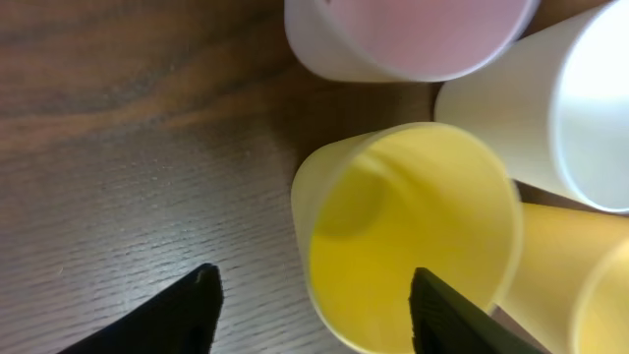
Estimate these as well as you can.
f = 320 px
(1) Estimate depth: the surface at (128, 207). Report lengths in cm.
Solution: 15.8 centimeters
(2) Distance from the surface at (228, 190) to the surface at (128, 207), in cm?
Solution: 4.9 centimeters
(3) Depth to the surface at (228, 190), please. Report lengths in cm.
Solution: 16.7 centimeters
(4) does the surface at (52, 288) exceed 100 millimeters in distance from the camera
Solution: yes
